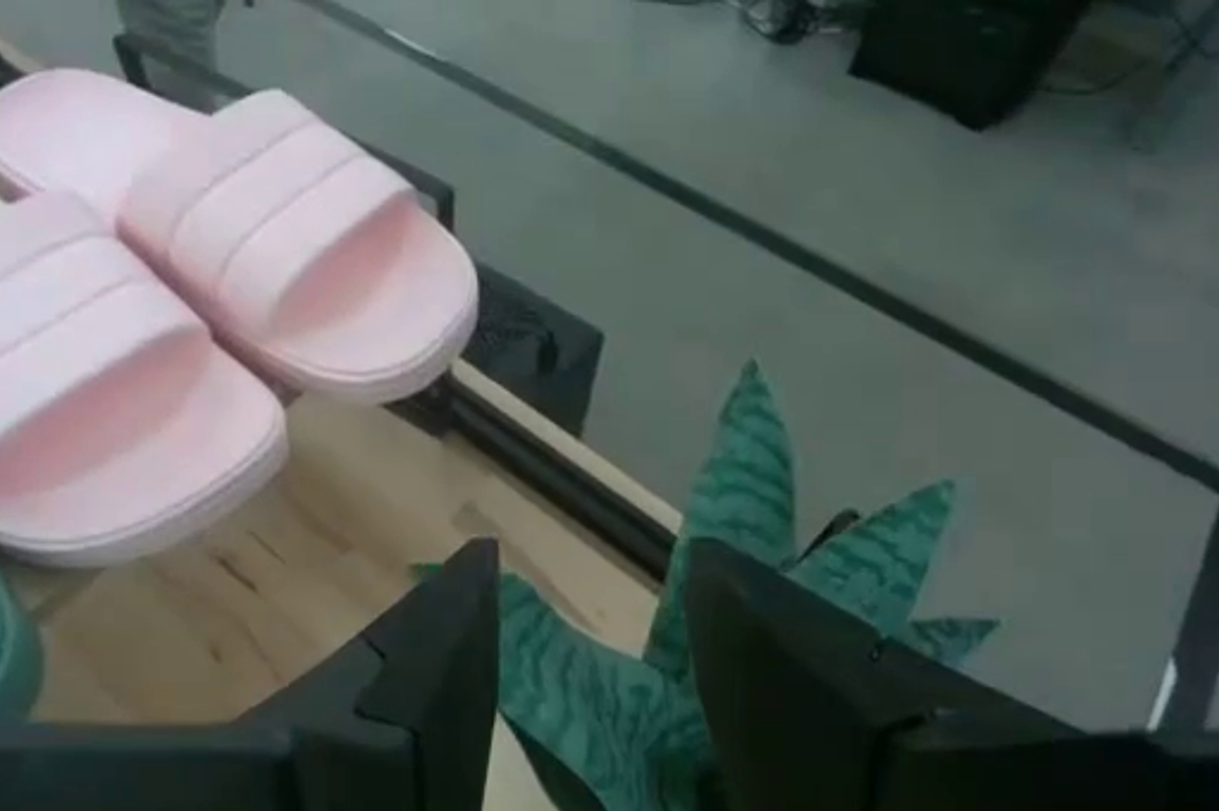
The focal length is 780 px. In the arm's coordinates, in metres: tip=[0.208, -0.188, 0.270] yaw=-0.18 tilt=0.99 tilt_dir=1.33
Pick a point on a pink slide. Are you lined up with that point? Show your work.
Pink slide: pixel (36, 378)
Going straight down, the gripper lands at: (532, 731)
Error right in the image ≈ -0.147 m
Error up in the image ≈ 0.098 m
Image right, in the arm's axes = (cos(yaw), sin(yaw)) = (cos(-0.18), sin(-0.18)) = (0.984, -0.179)
Image up, in the arm's axes = (-sin(yaw), cos(yaw)) = (0.179, 0.984)
Move = error right × image right + error up × image up = -0.147 × (0.984, -0.179) + 0.098 × (0.179, 0.984) = (-0.127, 0.123) m
Goal = tip + move = (0.208, -0.188) + (-0.127, 0.123) = (0.081, -0.065) m
Distance to move = √((-0.127)² + 0.123²) = 0.177 m
Lined up (within 0.02 m)? 0.177 ≥ 0.02, so no
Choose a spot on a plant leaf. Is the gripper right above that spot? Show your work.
Plant leaf: pixel (743, 487)
Going straight down, the gripper lands at: (532, 731)
Error right in the image ≈ 0.067 m
Error up in the image ≈ 0.079 m
Image right, in the arm's axes = (cos(yaw), sin(yaw)) = (cos(-0.18), sin(-0.18)) = (0.984, -0.179)
Image up, in the arm's axes = (-sin(yaw), cos(yaw)) = (0.179, 0.984)
Move = error right × image right + error up × image up = 0.067 × (0.984, -0.179) + 0.079 × (0.179, 0.984) = (0.080, 0.066) m
Goal = tip + move = (0.208, -0.188) + (0.080, 0.066) = (0.288, -0.122) m
Distance to move = √(0.080² + 0.066²) = 0.104 m
Lined up (within 0.02 m)? 0.104 ≥ 0.02, so no
